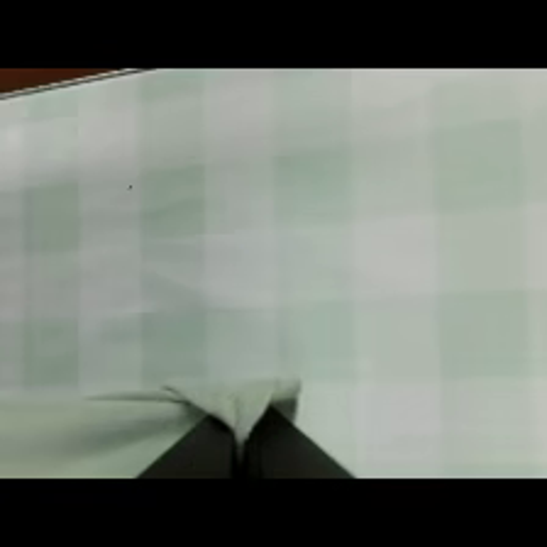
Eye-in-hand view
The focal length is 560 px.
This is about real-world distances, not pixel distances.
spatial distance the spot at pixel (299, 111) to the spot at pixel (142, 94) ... 9.3 cm
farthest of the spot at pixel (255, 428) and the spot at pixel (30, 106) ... The spot at pixel (30, 106)
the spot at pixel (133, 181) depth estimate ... 32.0 cm
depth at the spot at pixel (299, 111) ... 29.7 cm
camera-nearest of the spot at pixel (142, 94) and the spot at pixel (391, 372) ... The spot at pixel (391, 372)
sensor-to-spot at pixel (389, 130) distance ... 28.4 cm
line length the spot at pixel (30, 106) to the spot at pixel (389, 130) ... 21.4 cm
